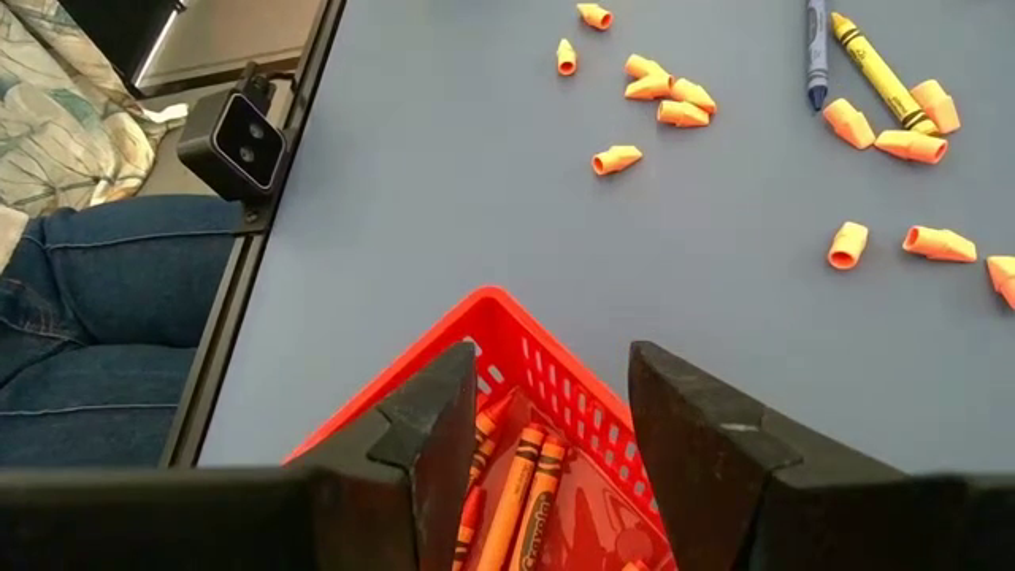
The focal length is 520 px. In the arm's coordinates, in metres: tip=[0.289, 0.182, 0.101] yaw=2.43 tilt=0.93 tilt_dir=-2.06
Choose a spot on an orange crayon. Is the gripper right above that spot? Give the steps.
Orange crayon: at (527, 452)
Spot straight below the gripper: (603, 452)
Offset right in the image ≈ -0.029 m
Offset up in the image ≈ 0.004 m
Image right, in the arm's axes = (cos(yaw), sin(yaw)) = (cos(2.43), sin(2.43)) = (-0.757, 0.653)
Image up, in the arm's axes = (-sin(yaw), cos(yaw)) = (-0.653, -0.757)
Move = offset right · image right + offset up · image up = -0.029 · (-0.757, 0.653) + 0.004 · (-0.653, -0.757) = (0.019, -0.022) m
Goal = tip + move = (0.289, 0.182) + (0.019, -0.022) = (0.308, 0.160) m
Length of the move = √(0.019² + (-0.022)²) = 0.029 m
Lined up (within 0.02 m)? 0.029 ≥ 0.02, so no
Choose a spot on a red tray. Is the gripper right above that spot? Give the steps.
Red tray: at (608, 533)
Spot straight below the gripper: (603, 452)
Offset right in the image ≈ -0.003 m
Offset up in the image ≈ -0.022 m
Image right, in the arm's axes = (cos(yaw), sin(yaw)) = (cos(2.43), sin(2.43)) = (-0.757, 0.653)
Image up, in the arm's axes = (-sin(yaw), cos(yaw)) = (-0.653, -0.757)
Move = offset right · image right + offset up · image up = -0.003 · (-0.757, 0.653) + (-0.022) · (-0.653, -0.757) = (0.017, 0.015) m
Goal = tip + move = (0.289, 0.182) + (0.017, 0.015) = (0.306, 0.197) m
Length of the move = √(0.017² + 0.015²) = 0.023 m
Lined up (within 0.02 m)? 0.023 ≥ 0.02, so no
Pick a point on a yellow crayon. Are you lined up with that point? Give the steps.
Yellow crayon: at (893, 92)
Spot straight below the gripper: (603, 452)
Offset right in the image ≈ 0.146 m
Offset up in the image ≈ 0.157 m
Image right, in the arm's axes = (cos(yaw), sin(yaw)) = (cos(2.43), sin(2.43)) = (-0.757, 0.653)
Image up, in the arm's axes = (-sin(yaw), cos(yaw)) = (-0.653, -0.757)
Move = offset right · image right + offset up · image up = 0.146 · (-0.757, 0.653) + 0.157 · (-0.653, -0.757) = (-0.213, -0.024) m
Goal = tip + move = (0.289, 0.182) + (-0.213, -0.024) = (0.076, 0.158) m
Length of the move = √((-0.213)² + (-0.024)²) = 0.214 m
Lined up (within 0.02 m)? 0.214 ≥ 0.02, so no
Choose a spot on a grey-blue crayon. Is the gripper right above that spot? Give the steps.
Grey-blue crayon: at (812, 32)
Spot straight below the gripper: (603, 452)
Offset right in the image ≈ 0.127 m
Offset up in the image ≈ 0.211 m
Image right, in the arm's axes = (cos(yaw), sin(yaw)) = (cos(2.43), sin(2.43)) = (-0.757, 0.653)
Image up, in the arm's axes = (-sin(yaw), cos(yaw)) = (-0.653, -0.757)
Move = offset right · image right + offset up · image up = 0.127 · (-0.757, 0.653) + 0.211 · (-0.653, -0.757) = (-0.234, -0.077) m
Goal = tip + move = (0.289, 0.182) + (-0.234, -0.077) = (0.055, 0.105) m
Length of the move = √((-0.234)² + (-0.077)²) = 0.246 m
Lined up (within 0.02 m)? 0.246 ≥ 0.02, so no
